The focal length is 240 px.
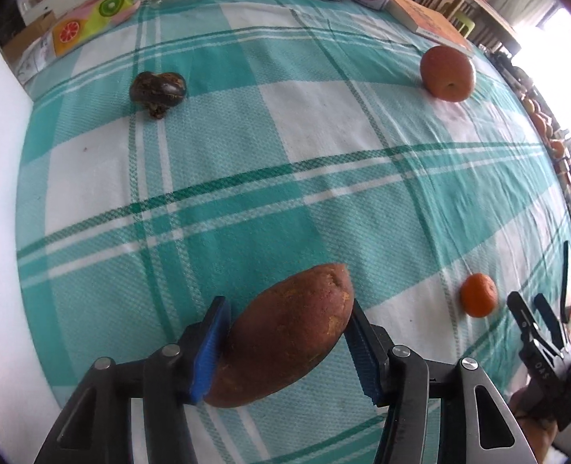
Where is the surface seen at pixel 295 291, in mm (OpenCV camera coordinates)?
(4, 22, 89)

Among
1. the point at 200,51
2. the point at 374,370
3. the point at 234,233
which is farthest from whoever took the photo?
the point at 200,51

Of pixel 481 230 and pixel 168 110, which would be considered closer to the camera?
pixel 168 110

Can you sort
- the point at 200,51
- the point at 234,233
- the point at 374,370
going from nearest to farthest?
the point at 374,370 → the point at 234,233 → the point at 200,51

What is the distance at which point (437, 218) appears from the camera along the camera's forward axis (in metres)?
0.16

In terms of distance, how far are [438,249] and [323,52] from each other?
8.01 inches

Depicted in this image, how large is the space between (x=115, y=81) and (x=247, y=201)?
0.17 meters

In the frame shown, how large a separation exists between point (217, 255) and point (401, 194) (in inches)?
5.03

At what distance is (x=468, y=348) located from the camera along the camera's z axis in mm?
140

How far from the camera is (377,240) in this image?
0.14 metres

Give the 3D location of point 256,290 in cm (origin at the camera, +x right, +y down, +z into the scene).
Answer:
(-1.5, 3.1, 12.5)

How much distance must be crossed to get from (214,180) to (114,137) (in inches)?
3.35

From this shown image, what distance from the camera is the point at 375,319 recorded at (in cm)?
13.2

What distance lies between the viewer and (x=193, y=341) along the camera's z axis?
0.07 meters

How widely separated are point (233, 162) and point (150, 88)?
7.5 centimetres

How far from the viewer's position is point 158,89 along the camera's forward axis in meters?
0.12

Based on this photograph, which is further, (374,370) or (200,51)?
(200,51)

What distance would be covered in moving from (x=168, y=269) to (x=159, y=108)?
0.344ft

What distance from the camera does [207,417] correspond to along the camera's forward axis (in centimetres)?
10.1

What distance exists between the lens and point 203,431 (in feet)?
0.32

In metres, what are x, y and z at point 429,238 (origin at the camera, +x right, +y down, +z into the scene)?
(0.103, 0.004, 0.154)

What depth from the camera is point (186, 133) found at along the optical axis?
0.14 meters

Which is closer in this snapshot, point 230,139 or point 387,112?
point 230,139
